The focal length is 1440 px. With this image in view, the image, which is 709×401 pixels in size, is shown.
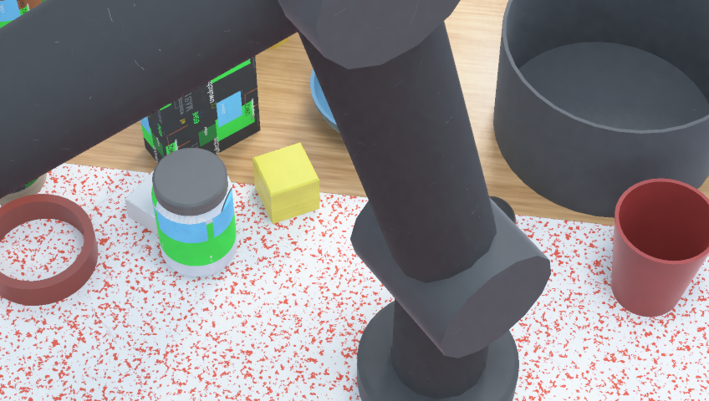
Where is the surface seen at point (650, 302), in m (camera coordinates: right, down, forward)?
(0.227, 0.079, 1.101)

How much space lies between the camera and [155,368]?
109.3 cm

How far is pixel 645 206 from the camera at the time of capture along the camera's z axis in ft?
3.624

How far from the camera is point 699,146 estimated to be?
1.124 meters

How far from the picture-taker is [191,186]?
3.518ft

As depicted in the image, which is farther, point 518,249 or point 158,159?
point 158,159

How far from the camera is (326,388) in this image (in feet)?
3.558

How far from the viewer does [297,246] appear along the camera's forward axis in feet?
3.806

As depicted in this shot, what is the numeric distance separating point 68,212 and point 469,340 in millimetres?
384

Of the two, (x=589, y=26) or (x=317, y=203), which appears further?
(x=589, y=26)

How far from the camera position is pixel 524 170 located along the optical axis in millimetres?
1186

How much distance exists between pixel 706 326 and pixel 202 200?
40.3 cm

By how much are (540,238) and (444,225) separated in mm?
343

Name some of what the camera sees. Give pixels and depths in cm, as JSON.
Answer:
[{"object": "jar", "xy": [194, 211], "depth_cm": 106.8}]

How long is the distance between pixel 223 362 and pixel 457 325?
25.4 cm

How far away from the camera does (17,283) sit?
1.108 m

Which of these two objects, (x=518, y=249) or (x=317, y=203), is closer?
(x=518, y=249)

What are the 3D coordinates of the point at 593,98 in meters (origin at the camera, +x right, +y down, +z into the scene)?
(0.208, -0.088, 1.248)
